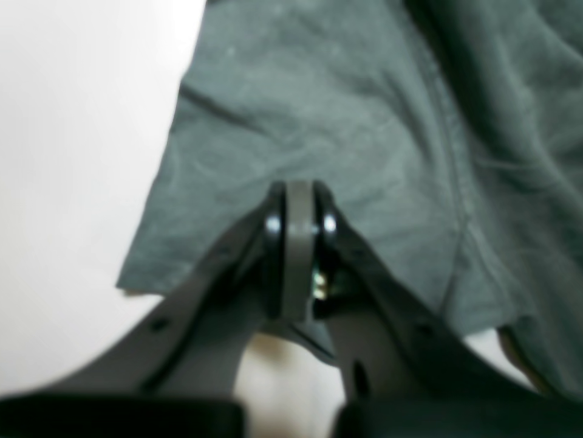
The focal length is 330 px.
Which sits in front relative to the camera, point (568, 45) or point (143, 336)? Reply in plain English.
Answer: It's point (143, 336).
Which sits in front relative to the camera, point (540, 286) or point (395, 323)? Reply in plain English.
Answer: It's point (395, 323).
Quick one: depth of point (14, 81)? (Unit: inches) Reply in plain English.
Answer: Point (14, 81) sits about 6.3 inches away.
